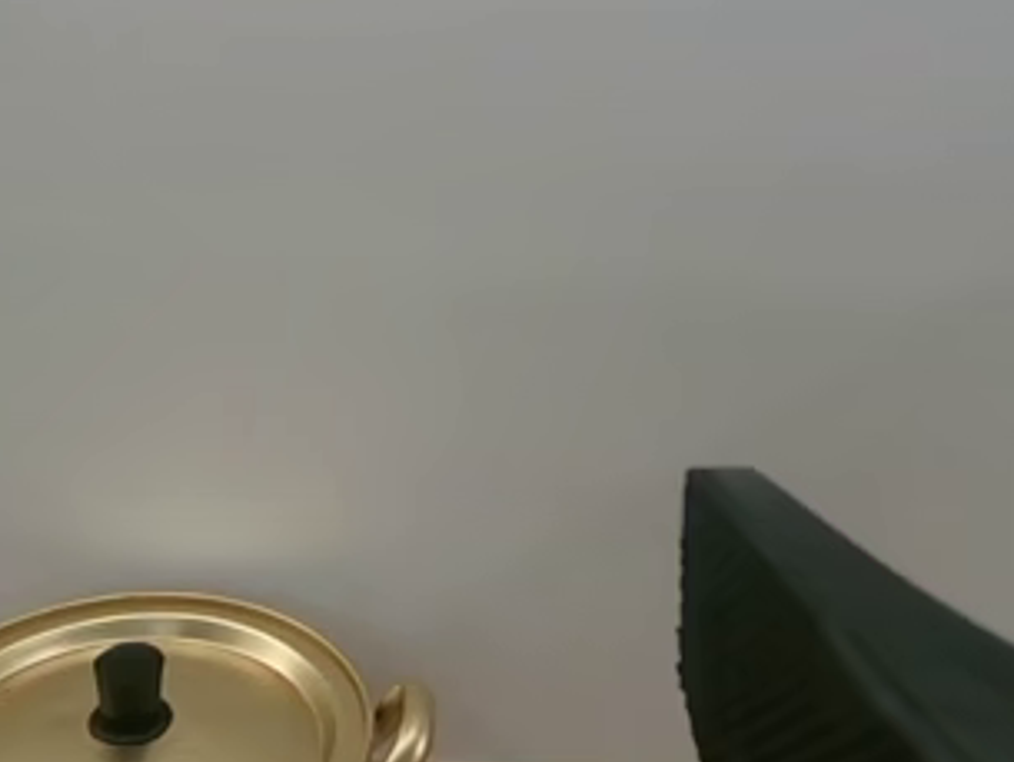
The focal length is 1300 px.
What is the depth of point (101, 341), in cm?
50.1
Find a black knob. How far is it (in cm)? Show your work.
Position in the image: (127, 717)
Edges: (131, 643), (131, 743)
Size in the image = 743 - 643 = 100 px
True size ≈ 3.3 cm
Distance = focal length * true size / size in the image = 1300 * 3.3 / 100 = 42.9 cm
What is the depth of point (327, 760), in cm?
42.6
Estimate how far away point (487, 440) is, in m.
0.504
